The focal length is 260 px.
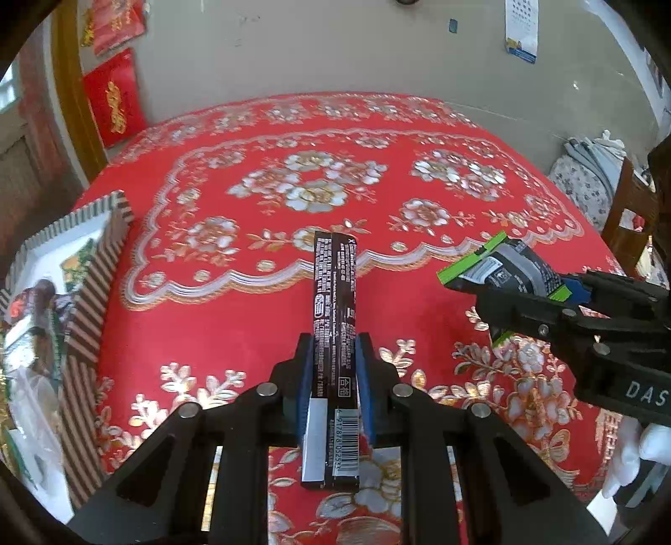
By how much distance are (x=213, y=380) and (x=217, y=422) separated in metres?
0.073

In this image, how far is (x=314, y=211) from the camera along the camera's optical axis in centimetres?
22.3

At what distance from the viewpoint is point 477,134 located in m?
0.407

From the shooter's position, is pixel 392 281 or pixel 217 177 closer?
pixel 392 281

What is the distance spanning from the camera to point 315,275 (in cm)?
14.0

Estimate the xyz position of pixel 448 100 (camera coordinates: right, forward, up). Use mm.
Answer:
(357, 596, 543)

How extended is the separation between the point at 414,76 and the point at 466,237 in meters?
0.621

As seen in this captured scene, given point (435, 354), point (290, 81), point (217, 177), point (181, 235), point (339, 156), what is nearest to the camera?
point (435, 354)

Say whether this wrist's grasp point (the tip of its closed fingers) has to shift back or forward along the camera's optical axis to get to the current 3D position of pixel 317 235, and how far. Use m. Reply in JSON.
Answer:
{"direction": "forward", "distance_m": 0.025}

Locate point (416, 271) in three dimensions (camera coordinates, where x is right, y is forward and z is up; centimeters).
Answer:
(6.2, 18.4, 0.4)

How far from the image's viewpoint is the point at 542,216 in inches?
9.73

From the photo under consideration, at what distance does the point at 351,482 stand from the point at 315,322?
0.079 meters

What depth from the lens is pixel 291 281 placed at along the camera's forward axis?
0.573 feet

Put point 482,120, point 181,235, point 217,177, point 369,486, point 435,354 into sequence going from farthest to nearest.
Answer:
point 482,120, point 217,177, point 181,235, point 435,354, point 369,486

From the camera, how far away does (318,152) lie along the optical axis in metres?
0.298

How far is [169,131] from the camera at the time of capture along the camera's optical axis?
40.3cm

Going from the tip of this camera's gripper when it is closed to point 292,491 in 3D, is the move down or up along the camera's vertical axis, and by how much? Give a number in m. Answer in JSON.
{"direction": "down", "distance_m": 0.073}

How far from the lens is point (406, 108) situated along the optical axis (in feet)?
1.538

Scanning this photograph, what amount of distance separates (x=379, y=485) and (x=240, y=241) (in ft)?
0.634

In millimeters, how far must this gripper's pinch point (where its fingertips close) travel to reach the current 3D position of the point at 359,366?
34

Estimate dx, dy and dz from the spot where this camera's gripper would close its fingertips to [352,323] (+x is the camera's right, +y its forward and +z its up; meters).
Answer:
(0.010, -0.004, 0.012)

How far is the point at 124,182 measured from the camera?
27.5 cm

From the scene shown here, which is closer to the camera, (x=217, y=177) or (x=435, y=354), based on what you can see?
(x=435, y=354)

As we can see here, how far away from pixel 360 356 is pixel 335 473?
0.179 feet

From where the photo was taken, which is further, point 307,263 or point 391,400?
point 307,263

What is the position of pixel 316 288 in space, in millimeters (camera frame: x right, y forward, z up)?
(-8, 135, -6)

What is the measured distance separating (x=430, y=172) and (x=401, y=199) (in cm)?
8.4
